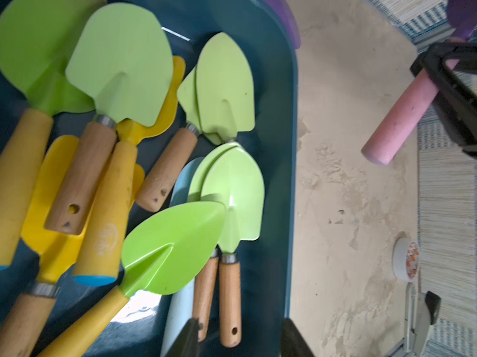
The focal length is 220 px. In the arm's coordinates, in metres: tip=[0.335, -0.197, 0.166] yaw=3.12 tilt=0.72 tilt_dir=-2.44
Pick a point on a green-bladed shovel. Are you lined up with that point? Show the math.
Green-bladed shovel: pixel (174, 244)
Where the gripper would land if lowered vertically: (166, 243)
Offset right in the image ~ 0.007 m
Offset up in the image ~ -0.002 m
Image right, in the arm's axes = (cos(yaw), sin(yaw)) = (cos(3.12), sin(3.12)) = (-1.000, 0.022)
Image up, in the arm's axes = (-sin(yaw), cos(yaw)) = (-0.022, -1.000)
Move = offset right * image right + offset up * image up = 0.007 * (-1.000, 0.022) + (-0.002) * (-0.022, -1.000) = (-0.007, 0.002) m
New position = tip + move = (0.335, -0.197) + (-0.007, 0.002) = (0.328, -0.195) m
Length of the move = sqrt((-0.007)**2 + 0.002**2) = 0.007 m
Lined up (within 0.02 m)? 0.007 < 0.02, so yes
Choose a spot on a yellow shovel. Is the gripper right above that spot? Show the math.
Yellow shovel: pixel (38, 217)
Where the gripper would land if lowered vertically: (166, 243)
Offset right in the image ~ -0.090 m
Offset up in the image ~ 0.030 m
Image right, in the arm's axes = (cos(yaw), sin(yaw)) = (cos(3.12), sin(3.12)) = (-1.000, 0.022)
Image up, in the arm's axes = (-sin(yaw), cos(yaw)) = (-0.022, -1.000)
Move = offset right * image right + offset up * image up = -0.090 * (-1.000, 0.022) + 0.030 * (-0.022, -1.000) = (0.089, -0.032) m
New position = tip + move = (0.335, -0.197) + (0.089, -0.032) = (0.424, -0.229) m
Length of the move = sqrt(0.089**2 + (-0.032)**2) = 0.095 m
Lined up (within 0.02 m)? 0.095 >= 0.02, so no
